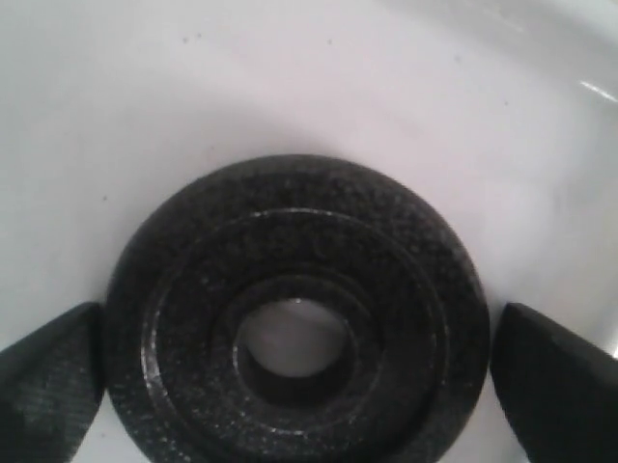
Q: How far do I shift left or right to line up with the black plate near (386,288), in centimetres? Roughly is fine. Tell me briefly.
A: Just about 2 cm to the right.
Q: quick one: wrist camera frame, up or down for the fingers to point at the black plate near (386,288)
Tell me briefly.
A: Up in the wrist-cam view.
